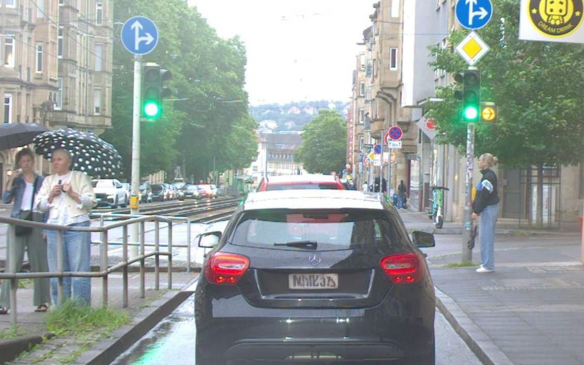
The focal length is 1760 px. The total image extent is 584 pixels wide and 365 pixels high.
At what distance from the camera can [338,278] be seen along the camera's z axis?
12.3 metres

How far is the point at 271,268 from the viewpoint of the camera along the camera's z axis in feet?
40.6

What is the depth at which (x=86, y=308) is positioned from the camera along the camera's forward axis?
53.7 feet

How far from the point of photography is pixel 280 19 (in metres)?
27.5

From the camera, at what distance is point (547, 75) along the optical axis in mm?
45198

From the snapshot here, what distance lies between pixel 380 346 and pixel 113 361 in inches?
99.6

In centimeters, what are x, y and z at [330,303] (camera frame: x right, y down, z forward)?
(27, 84, 1230)

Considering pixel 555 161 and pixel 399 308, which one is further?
pixel 555 161

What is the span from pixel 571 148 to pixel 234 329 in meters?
34.1

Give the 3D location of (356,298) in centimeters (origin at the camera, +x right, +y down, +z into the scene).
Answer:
(45, 80, 1225)

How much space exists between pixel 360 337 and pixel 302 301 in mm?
479

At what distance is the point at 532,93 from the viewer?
4561cm

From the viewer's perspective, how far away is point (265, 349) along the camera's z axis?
12.2 metres

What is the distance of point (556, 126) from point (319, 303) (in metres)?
33.9

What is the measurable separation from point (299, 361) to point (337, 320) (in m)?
0.39

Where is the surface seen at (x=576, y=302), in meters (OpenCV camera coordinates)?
(3.18, 1.34, 19.67)

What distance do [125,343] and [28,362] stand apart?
2080 mm

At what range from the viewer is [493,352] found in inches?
586

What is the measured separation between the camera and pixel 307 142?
40.3ft
